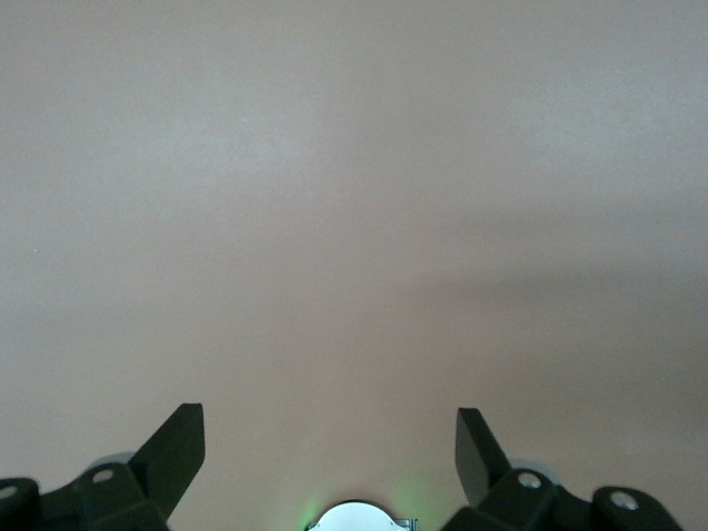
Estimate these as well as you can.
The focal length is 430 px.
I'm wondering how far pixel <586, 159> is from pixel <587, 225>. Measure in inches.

I get 3.7 inches.

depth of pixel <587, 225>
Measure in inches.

The camera is 24.4 inches from pixel <587, 225>.

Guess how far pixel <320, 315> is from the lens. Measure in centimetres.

Approximately 66.5 centimetres.

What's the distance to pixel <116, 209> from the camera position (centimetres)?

The camera is 64.2 centimetres from pixel <116, 209>.

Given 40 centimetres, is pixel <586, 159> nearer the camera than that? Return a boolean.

False

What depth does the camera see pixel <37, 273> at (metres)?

The camera is 0.667 metres from pixel <37, 273>.

